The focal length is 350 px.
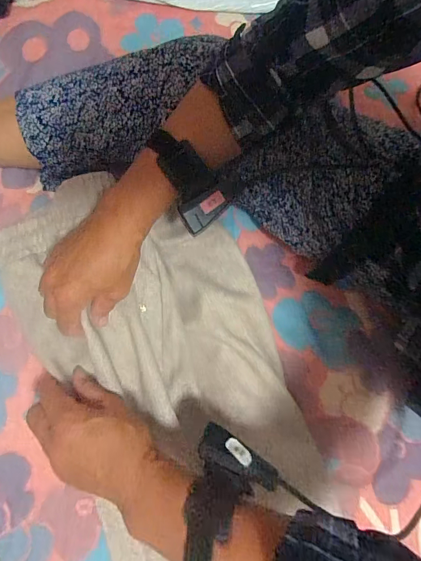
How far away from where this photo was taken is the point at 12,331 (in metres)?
0.441

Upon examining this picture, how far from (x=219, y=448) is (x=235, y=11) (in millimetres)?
604

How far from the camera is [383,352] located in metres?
0.494

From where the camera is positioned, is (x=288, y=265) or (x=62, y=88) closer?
(x=62, y=88)

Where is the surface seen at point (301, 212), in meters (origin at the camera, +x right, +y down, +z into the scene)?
(0.105, -0.088, 0.410)

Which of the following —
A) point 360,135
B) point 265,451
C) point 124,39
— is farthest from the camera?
point 124,39

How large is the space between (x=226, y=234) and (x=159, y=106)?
182mm

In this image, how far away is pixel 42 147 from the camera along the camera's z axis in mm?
382

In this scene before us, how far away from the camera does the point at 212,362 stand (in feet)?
1.477

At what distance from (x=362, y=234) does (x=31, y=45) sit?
1.803 ft

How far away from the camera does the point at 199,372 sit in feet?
1.456

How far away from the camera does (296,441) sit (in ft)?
1.493

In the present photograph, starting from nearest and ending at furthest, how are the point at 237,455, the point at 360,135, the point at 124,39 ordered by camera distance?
the point at 237,455, the point at 360,135, the point at 124,39

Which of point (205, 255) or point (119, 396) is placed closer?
point (119, 396)

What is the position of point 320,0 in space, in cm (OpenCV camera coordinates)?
(8.6, -21.7, 23.2)

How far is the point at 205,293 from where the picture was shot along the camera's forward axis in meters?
0.438

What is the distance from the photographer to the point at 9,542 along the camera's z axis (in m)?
0.434

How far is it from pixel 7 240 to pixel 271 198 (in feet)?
1.092

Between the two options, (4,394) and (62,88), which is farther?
(4,394)

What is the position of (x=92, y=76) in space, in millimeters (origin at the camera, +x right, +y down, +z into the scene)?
(-139, -244, 356)

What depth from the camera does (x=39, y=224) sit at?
0.434 m

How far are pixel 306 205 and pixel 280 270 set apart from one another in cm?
12.0

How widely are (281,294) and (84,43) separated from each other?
48.4 cm
